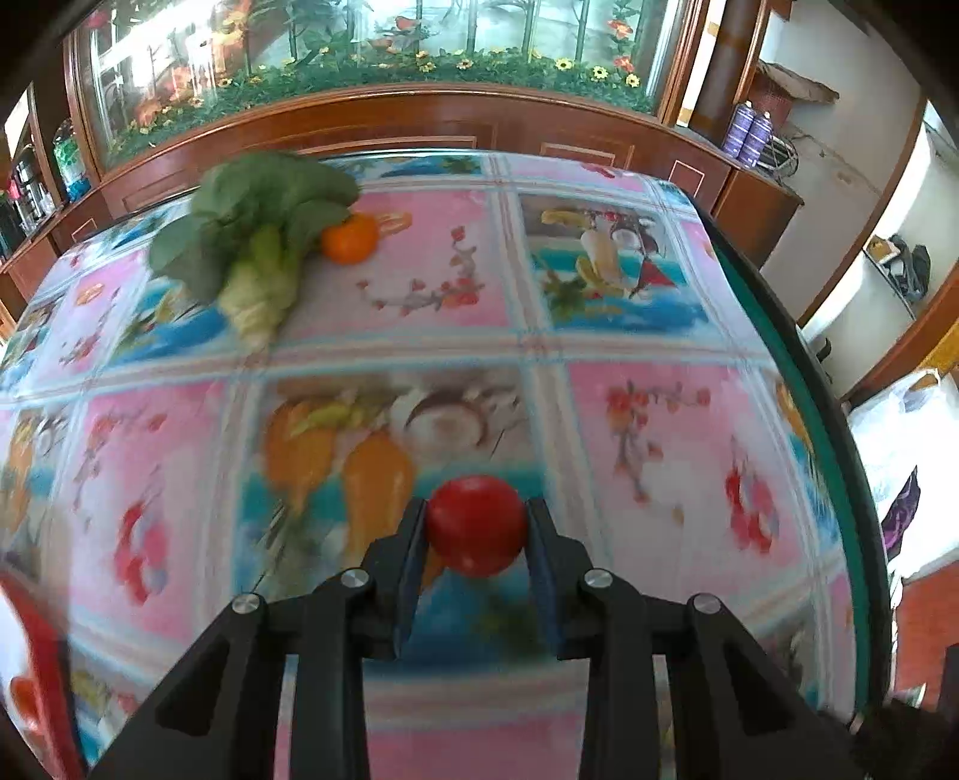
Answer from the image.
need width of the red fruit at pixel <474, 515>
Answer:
1.1 in
